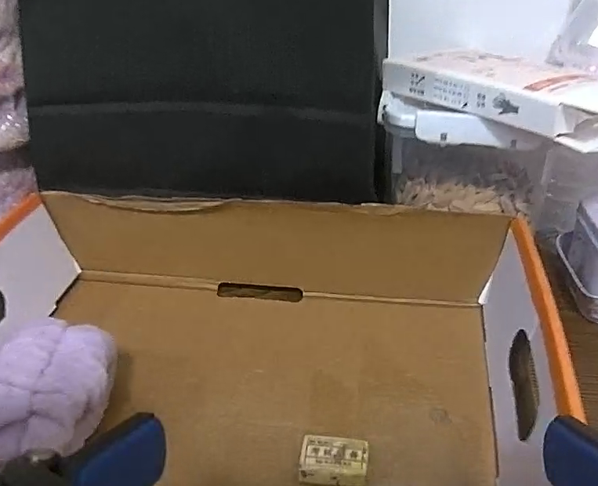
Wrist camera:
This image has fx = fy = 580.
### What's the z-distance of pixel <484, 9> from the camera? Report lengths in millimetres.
394 millimetres

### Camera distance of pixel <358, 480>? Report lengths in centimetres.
24.7 centimetres

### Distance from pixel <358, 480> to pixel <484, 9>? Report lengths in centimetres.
33.7 centimetres

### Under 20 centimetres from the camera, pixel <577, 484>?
yes

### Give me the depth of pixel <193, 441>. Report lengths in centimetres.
28.1 centimetres

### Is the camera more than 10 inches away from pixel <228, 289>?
yes

